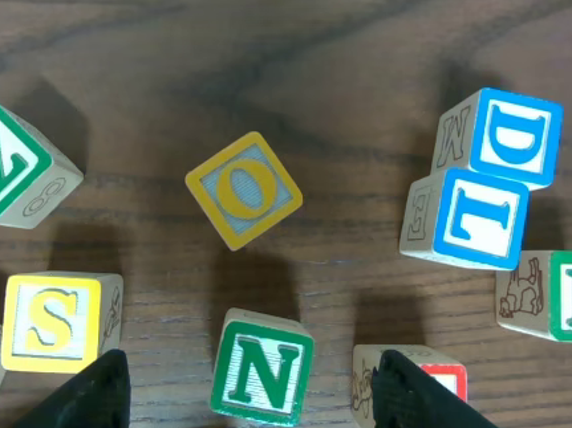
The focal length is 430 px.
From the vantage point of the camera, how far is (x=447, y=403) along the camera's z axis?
0.232 ft

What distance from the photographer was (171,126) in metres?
0.170

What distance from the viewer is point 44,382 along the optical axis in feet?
0.504

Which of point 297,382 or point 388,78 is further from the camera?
point 388,78

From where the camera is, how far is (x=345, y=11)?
7.24 inches

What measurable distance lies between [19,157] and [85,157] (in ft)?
0.108

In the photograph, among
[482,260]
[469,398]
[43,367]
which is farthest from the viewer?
[469,398]

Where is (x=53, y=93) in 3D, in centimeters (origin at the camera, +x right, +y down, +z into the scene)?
(-9.3, -4.8, 16.5)

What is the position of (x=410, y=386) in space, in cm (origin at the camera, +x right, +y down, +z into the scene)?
(2.2, 3.0, 7.7)

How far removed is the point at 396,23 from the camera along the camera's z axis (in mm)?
186

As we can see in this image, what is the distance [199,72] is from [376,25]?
76mm

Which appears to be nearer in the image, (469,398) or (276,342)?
(276,342)

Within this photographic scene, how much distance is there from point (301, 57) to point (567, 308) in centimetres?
13.3

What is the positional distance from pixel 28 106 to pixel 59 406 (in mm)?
140

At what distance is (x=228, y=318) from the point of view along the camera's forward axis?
0.141m

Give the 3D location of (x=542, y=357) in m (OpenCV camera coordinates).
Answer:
(0.102, 0.058, 0.180)

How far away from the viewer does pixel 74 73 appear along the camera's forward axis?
0.547 ft

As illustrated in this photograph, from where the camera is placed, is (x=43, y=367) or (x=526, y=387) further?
(x=526, y=387)

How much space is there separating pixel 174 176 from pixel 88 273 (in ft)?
0.160

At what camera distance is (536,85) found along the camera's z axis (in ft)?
0.629

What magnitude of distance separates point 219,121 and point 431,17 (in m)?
0.100

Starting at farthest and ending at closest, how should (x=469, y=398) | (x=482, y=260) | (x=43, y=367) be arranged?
1. (x=469, y=398)
2. (x=482, y=260)
3. (x=43, y=367)

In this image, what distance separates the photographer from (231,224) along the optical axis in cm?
13.9
